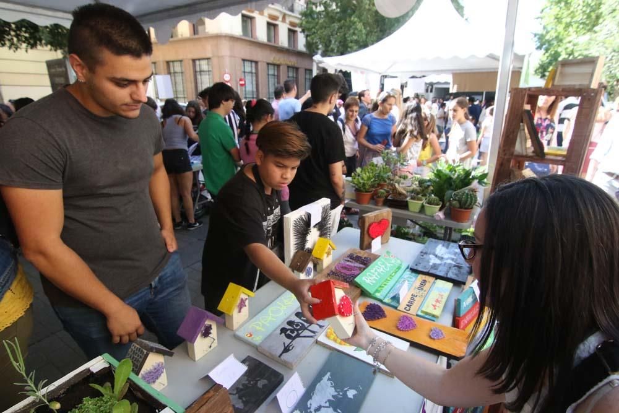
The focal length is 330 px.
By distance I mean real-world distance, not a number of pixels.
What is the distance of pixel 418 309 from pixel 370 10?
17645mm

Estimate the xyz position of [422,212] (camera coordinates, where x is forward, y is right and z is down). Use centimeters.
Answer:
(277, 96, 5)

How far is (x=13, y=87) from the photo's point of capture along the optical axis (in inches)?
332

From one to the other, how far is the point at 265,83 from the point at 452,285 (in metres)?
18.9

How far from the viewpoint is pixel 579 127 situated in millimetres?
2320

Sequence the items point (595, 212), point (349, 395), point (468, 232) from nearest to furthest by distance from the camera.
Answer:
1. point (595, 212)
2. point (349, 395)
3. point (468, 232)

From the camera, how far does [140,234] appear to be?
1.27 meters

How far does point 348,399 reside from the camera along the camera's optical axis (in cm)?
99

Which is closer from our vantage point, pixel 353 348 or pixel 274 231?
pixel 353 348

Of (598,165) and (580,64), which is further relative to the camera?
(598,165)

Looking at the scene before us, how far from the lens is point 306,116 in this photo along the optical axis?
104 inches

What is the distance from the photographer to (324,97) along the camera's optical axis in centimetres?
269

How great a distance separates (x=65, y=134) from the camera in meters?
1.01

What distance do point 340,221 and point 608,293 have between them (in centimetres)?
241

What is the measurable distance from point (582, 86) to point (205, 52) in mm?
16921

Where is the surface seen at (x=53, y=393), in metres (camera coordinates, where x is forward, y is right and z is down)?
(0.67, -0.53, 0.39)

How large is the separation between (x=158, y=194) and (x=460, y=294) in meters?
1.50

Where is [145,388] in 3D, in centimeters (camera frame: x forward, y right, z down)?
(71, -36, 40)

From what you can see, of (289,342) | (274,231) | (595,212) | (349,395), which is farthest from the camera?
(274,231)

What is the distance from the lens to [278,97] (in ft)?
20.9

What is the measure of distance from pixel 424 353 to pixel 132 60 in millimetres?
1407

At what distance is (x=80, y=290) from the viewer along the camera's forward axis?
1.02 metres

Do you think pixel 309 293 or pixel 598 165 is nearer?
pixel 309 293
